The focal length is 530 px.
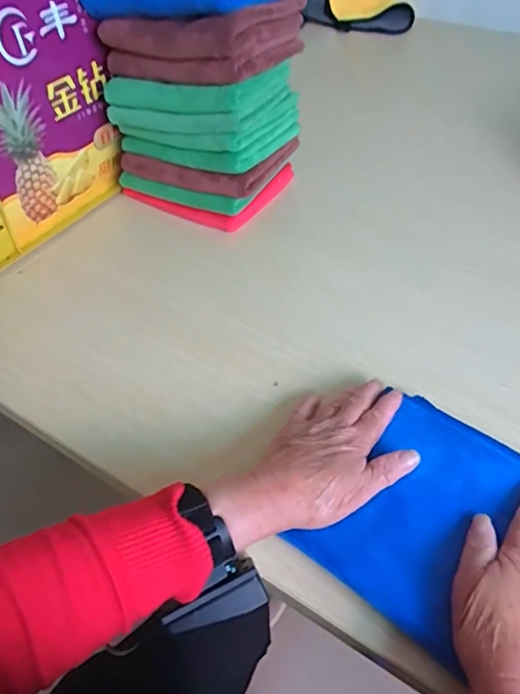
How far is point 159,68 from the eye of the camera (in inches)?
23.30

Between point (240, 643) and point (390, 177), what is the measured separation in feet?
2.068

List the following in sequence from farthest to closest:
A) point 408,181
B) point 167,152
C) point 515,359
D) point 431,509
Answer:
point 408,181, point 167,152, point 515,359, point 431,509

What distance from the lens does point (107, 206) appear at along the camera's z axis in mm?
731

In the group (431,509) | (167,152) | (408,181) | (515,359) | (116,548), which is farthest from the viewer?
(408,181)

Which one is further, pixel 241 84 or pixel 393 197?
pixel 393 197

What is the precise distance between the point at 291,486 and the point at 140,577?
4.54 inches

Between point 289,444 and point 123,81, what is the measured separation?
480 millimetres

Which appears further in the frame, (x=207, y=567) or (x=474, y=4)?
(x=474, y=4)

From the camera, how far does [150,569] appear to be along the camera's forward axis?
1.033ft

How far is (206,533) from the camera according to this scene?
333mm

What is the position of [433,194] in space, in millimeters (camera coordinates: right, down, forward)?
(234, -205, 715)

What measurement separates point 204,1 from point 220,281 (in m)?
0.286

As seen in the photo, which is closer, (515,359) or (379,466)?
(379,466)

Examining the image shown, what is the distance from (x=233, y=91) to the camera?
570 mm

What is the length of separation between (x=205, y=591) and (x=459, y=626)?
16.1 centimetres

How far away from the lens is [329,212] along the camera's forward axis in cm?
69.0

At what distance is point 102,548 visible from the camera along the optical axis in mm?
312

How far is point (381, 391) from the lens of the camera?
1.568ft

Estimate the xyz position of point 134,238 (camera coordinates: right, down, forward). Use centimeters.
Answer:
(-16.5, -14.3, 70.0)

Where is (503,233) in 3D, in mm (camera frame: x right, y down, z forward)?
(315, -147, 687)

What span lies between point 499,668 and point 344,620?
0.108 metres

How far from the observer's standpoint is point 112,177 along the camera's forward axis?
0.735 metres
